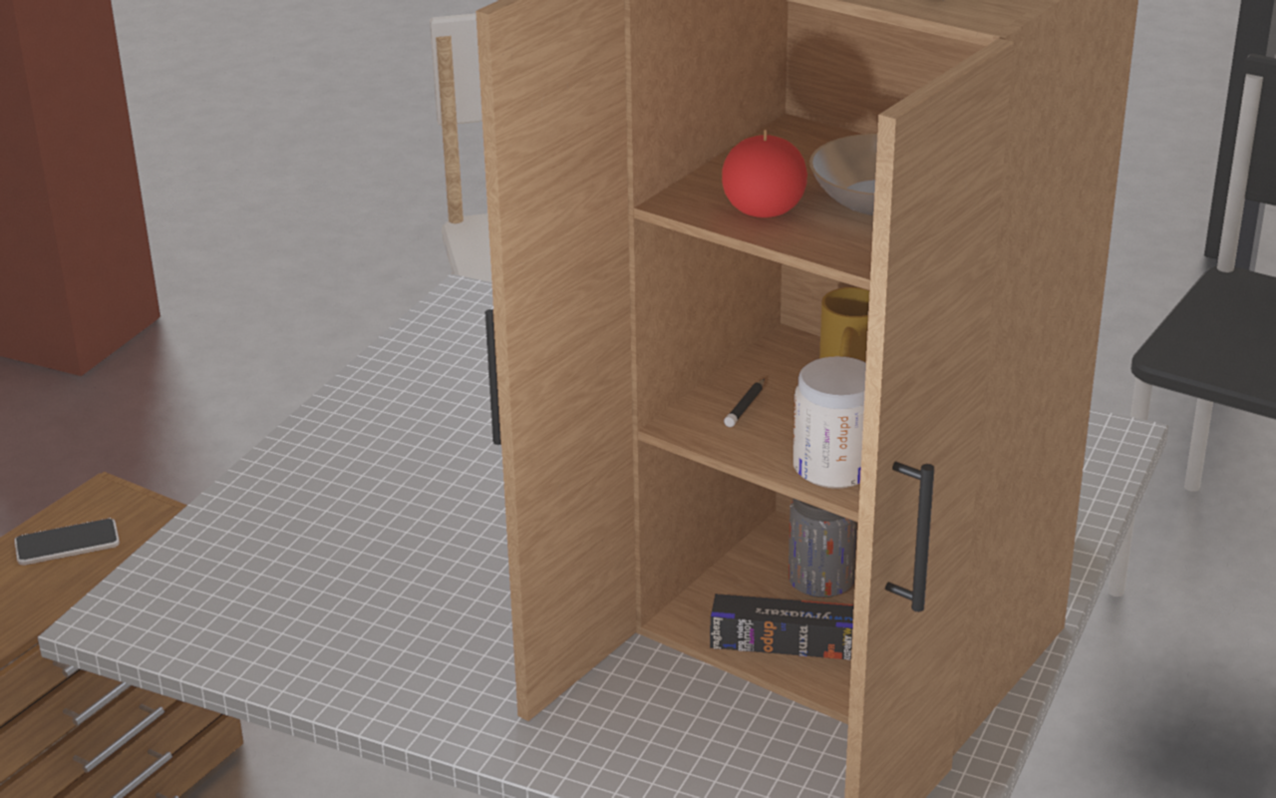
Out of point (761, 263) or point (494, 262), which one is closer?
point (494, 262)

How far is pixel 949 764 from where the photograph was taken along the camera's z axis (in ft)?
6.42

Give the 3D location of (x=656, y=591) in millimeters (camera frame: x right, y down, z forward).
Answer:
(20, 203, 2154)

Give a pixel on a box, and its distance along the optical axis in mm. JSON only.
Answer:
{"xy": [782, 626], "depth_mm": 2089}

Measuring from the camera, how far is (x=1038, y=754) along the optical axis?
3.17m

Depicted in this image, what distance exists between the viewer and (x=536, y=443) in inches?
74.58

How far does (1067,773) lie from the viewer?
10.276 feet

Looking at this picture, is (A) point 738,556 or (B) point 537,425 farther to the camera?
(A) point 738,556

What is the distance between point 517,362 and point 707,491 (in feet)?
1.37

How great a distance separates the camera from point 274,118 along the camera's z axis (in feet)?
17.47

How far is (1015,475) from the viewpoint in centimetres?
189.4

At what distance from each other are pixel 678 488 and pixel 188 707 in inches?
48.51

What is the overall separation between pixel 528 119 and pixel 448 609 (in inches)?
26.29

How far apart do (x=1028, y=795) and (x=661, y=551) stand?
1196mm

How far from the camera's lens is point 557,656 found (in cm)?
204.2

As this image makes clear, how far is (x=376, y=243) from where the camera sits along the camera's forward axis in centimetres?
469.8

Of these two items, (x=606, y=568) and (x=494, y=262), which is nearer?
(x=494, y=262)

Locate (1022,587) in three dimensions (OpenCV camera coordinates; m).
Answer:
(0.379, 0.185, 2.005)
